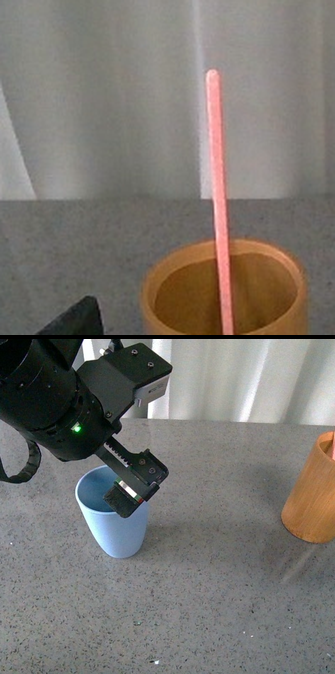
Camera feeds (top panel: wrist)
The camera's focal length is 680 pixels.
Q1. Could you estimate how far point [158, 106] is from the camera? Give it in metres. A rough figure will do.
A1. ~0.66 m

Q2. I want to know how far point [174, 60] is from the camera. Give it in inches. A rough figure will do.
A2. ~25 in

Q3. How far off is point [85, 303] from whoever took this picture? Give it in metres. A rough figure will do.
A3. ~0.11 m

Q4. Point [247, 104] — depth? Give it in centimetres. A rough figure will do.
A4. ~60 cm

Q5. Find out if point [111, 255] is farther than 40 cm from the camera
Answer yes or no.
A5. yes

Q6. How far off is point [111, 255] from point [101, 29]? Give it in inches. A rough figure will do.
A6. ~8 in

